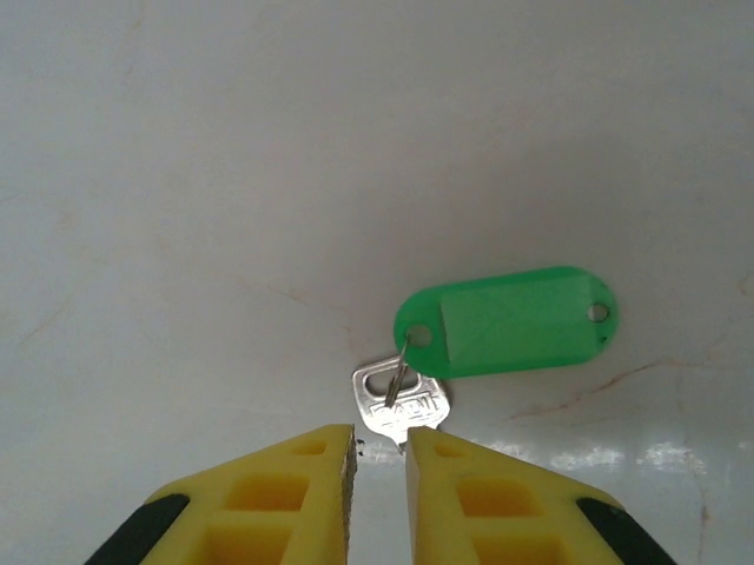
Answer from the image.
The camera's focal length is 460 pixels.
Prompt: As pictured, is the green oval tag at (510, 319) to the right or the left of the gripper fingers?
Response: right

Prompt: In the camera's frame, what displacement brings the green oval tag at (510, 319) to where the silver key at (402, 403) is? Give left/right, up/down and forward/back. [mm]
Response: left 23, down 23, forward 15

